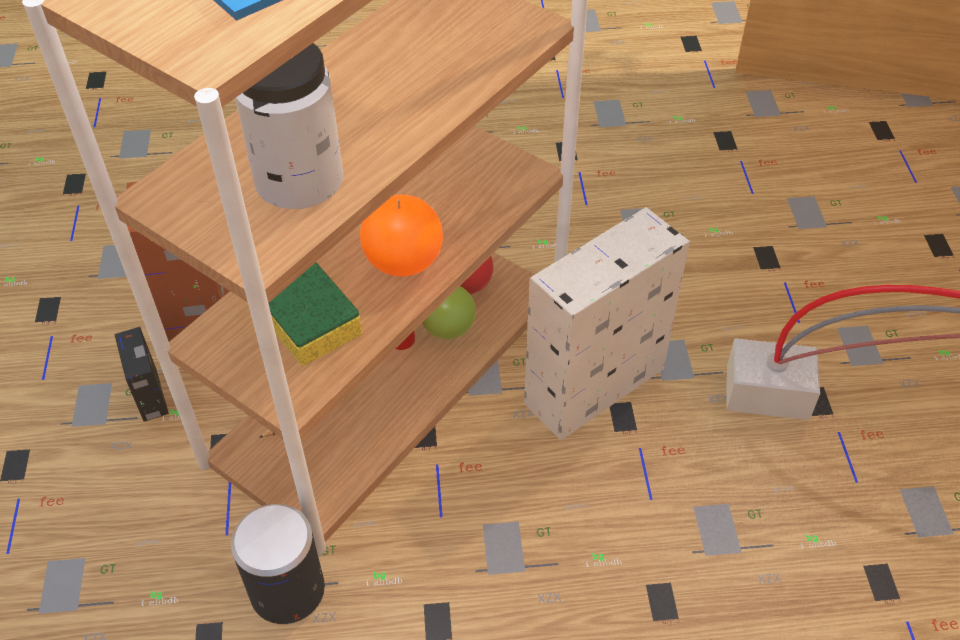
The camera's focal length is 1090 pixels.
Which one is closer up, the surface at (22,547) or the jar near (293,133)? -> the jar near (293,133)
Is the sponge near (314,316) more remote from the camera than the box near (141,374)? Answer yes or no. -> no
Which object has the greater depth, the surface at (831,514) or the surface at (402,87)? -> the surface at (831,514)
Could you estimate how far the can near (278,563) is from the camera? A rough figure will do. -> approximately 39in
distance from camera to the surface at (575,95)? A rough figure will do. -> approximately 43in
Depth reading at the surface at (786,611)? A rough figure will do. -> approximately 42in
